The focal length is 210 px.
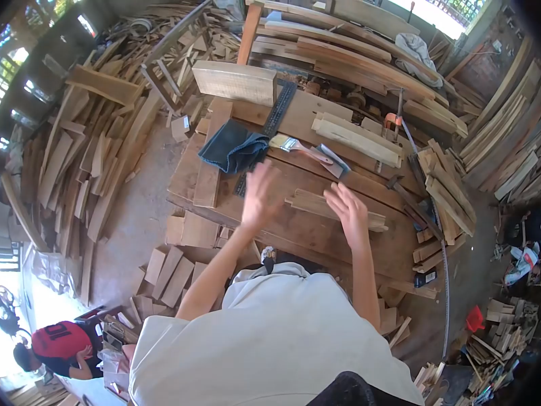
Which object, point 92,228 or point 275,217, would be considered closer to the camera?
point 275,217

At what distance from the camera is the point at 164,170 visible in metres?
1.536

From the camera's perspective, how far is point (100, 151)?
1329 millimetres

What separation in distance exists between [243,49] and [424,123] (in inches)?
33.68

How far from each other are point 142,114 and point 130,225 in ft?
3.341

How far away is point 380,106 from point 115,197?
199.9 centimetres

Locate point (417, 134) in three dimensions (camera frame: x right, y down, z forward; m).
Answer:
(0.691, -0.316, 0.752)

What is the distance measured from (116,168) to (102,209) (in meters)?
0.378

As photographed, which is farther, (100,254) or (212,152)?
(100,254)

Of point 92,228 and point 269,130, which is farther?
point 92,228

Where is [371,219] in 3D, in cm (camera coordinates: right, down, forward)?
(28.0, 4.6, 52.9)

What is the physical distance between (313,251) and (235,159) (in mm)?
330

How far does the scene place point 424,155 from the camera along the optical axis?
0.550 meters

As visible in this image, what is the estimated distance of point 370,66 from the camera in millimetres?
660

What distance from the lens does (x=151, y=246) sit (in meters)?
1.371

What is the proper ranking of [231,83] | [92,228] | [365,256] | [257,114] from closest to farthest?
1. [365,256]
2. [231,83]
3. [257,114]
4. [92,228]

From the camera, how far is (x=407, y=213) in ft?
1.881

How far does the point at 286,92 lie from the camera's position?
63.9cm

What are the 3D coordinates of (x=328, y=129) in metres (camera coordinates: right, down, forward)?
(0.172, -0.215, 0.573)

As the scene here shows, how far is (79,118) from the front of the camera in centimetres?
126.0

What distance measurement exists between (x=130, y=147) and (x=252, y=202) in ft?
5.272

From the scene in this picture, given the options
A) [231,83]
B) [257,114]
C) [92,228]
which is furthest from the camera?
[92,228]

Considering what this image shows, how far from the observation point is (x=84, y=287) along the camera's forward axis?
1277 mm
